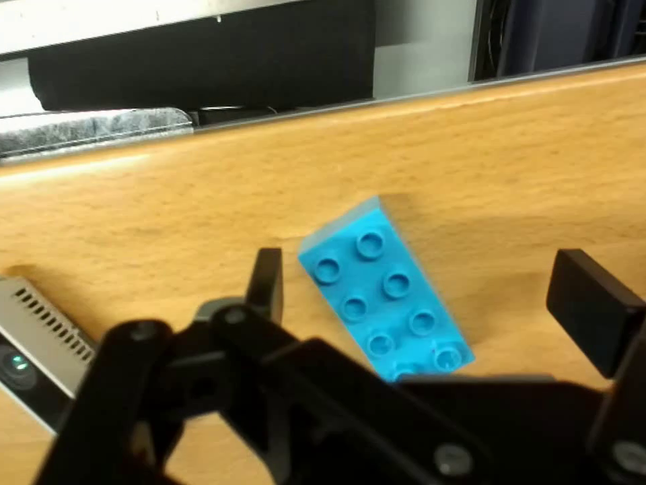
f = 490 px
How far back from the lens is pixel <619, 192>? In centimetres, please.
17.2 cm.
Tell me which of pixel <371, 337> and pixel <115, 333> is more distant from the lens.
Pixel <371, 337>.
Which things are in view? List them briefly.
Blue toy brick, black gripper, wooden surface, silver and black device
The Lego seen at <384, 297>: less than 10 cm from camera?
No.
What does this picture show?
A bright blue toy brick with round studs lies on a light wooden surface between the black fingers of a gripper, with a silver and black device at the left edge.
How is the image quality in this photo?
The photo is well lit but slightly soft and grainy.
